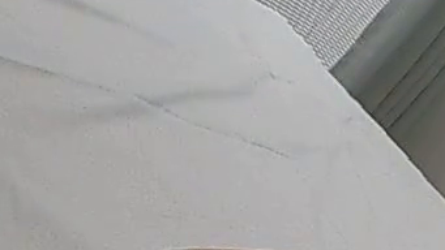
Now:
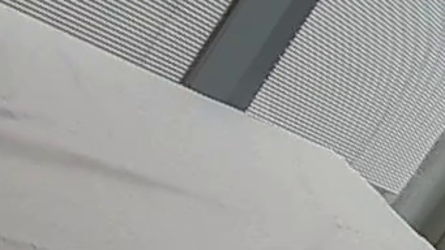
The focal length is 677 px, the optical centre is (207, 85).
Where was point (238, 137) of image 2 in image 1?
out of view
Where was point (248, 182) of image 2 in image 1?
[185, 24]
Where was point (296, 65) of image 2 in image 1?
out of view
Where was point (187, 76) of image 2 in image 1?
out of view
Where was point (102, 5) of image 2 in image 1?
out of view
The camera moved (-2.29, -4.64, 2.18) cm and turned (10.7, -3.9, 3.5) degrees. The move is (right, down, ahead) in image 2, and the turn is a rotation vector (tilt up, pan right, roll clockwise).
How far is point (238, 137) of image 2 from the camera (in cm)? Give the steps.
In image 1: out of view, so can't triangulate
Depth by eye ≈ 120.4 cm
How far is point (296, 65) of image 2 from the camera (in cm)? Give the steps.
In image 1: out of view, so can't triangulate
Depth by eye ≈ 155.5 cm
